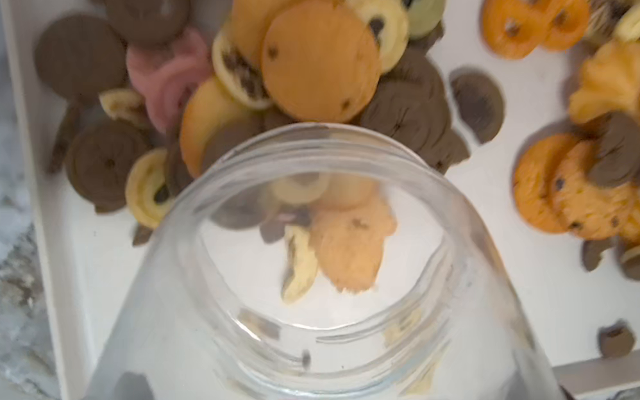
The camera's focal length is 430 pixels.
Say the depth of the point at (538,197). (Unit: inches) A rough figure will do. 8 inches
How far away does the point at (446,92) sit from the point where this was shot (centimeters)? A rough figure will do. 19 centimeters
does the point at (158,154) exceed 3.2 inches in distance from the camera yes
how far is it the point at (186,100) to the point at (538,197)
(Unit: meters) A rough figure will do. 0.16 meters
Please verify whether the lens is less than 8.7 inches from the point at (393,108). yes
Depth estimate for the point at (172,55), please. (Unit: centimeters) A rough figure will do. 16 centimeters
